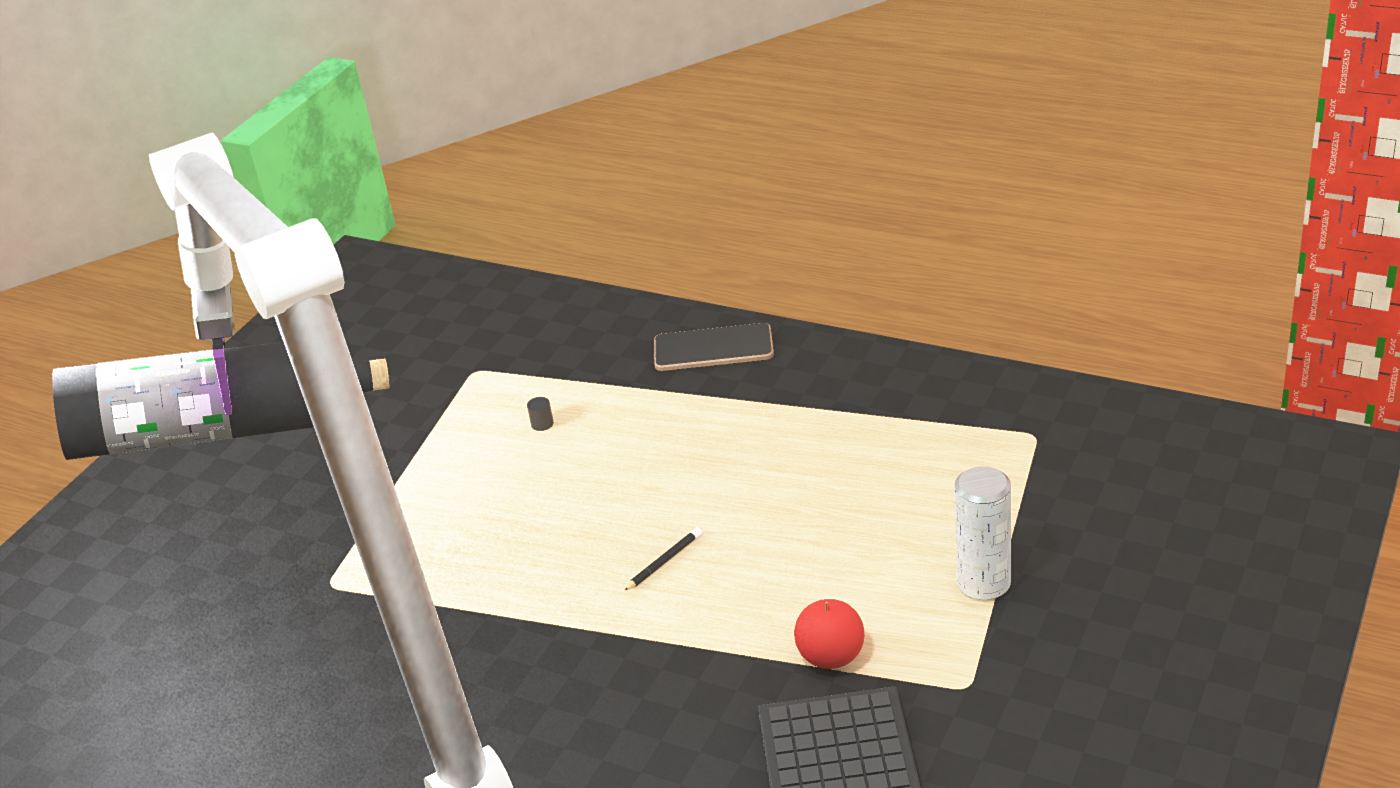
**Give an estimate of the distance between pixel <541, 732> and the pen near <664, 558>.
A. 0.8 ft
B. 0.5 ft**
A

**Give an estimate of the distance between pixel <335, 336> and the cap near <540, 413>.
A. 2.6 ft
B. 4.1 ft
C. 1.7 ft
D. 6.3 ft**
A

**Give an estimate of the distance between the phone near <713, 346> and the bottle near <184, 399>.
A. 2.2 ft
B. 1.2 ft
C. 4.2 ft
D. 0.6 ft**
A

